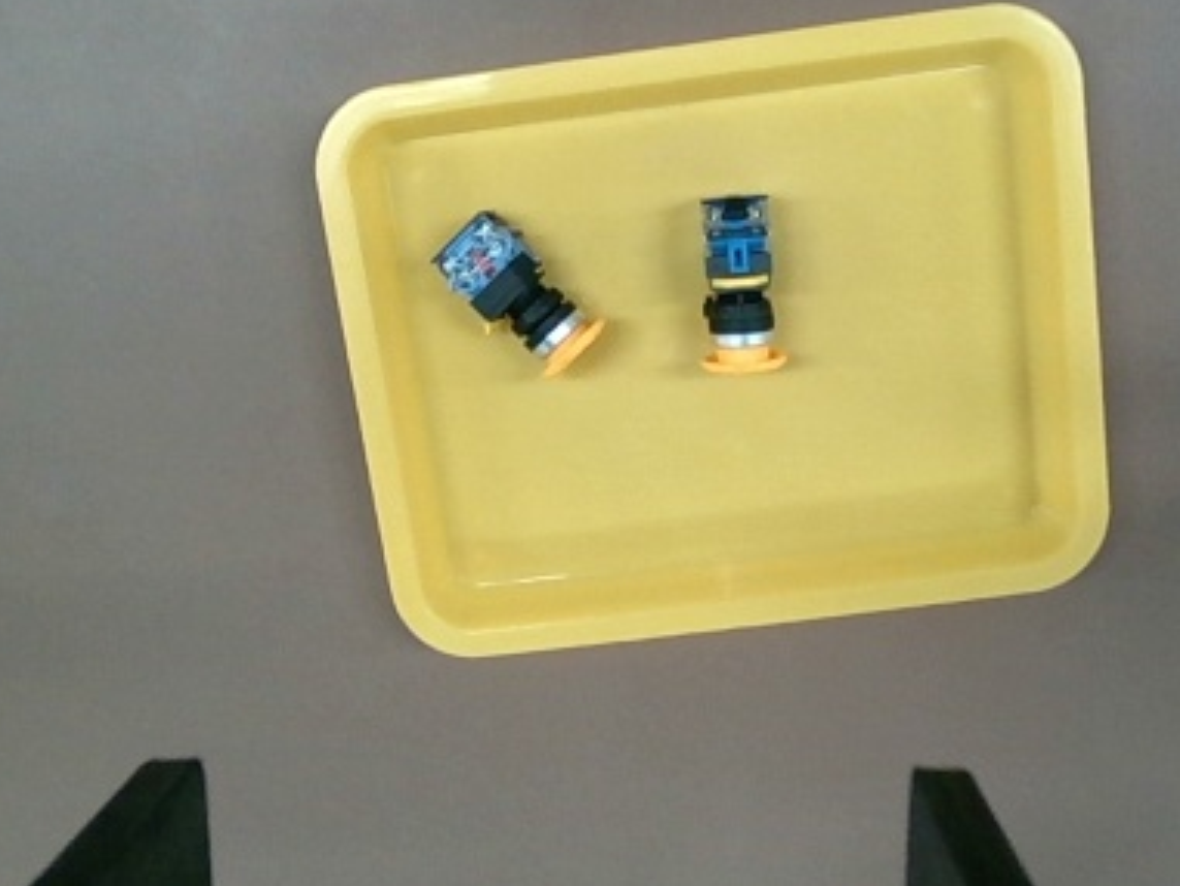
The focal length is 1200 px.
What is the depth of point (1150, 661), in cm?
58.1
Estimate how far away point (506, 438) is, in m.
0.570
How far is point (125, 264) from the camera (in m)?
0.561
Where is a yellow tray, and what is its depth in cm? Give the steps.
Position in the image: (1048, 277)
Edges: (355, 385), (1095, 287)
Span in the image = sqrt((1095 - 355)^2 + (385 - 287)^2) = 746 px
Physical span ≈ 33.2 cm
Distance from the camera = focal length * physical span / span in the image = 1200 * 33.2 / 746 = 53.4 cm
